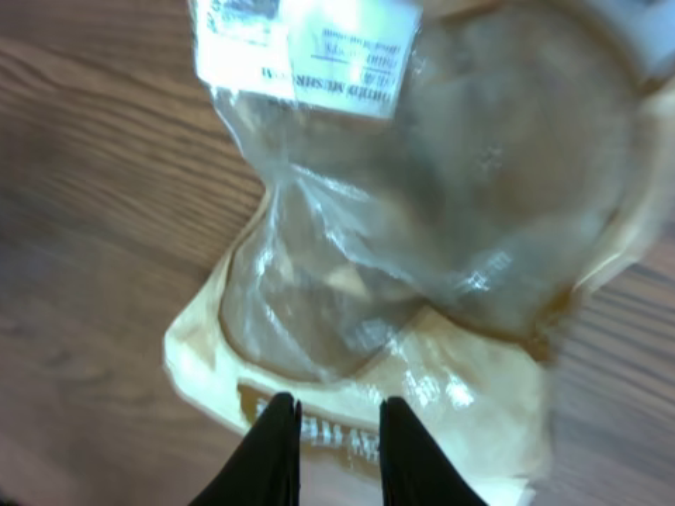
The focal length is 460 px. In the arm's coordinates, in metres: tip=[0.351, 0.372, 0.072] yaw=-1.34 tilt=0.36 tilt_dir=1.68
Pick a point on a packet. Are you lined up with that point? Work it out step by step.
Packet: pixel (463, 131)
Going straight down, the gripper lands at: (423, 282)
Error right in the image ≈ 0.009 m
Error up in the image ≈ 0.050 m
Image right, in the arm's axes = (cos(yaw), sin(yaw)) = (cos(-1.34), sin(-1.34)) = (0.229, -0.973)
Image up, in the arm's axes = (-sin(yaw), cos(yaw)) = (0.973, 0.229)
Move = error right * image right + error up * image up = 0.009 * (0.229, -0.973) + 0.050 * (0.973, 0.229) = (0.051, 0.003) m
New position = tip + move = (0.351, 0.372) + (0.051, 0.003) = (0.402, 0.375) m
Distance to move = sqrt(0.051^2 + 0.003^2) = 0.051 m
Lined up (within 0.02 m)? 0.051 >= 0.02, so no
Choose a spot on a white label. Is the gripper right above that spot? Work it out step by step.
White label: pixel (301, 55)
Going straight down, the gripper lands at: (423, 282)
Error right in the image ≈ -0.026 m
Error up in the image ≈ 0.071 m
Image right, in the arm's axes = (cos(yaw), sin(yaw)) = (cos(-1.34), sin(-1.34)) = (0.229, -0.973)
Image up, in the arm's axes = (-sin(yaw), cos(yaw)) = (0.973, 0.229)
Move = error right * image right + error up * image up = -0.026 * (0.229, -0.973) + 0.071 * (0.973, 0.229) = (0.063, 0.042) m
New position = tip + move = (0.351, 0.372) + (0.063, 0.042) = (0.414, 0.414) m
Distance to move = sqrt(0.063^2 + 0.042^2) = 0.076 m
Lined up (within 0.02 m)? 0.076 >= 0.02, so no
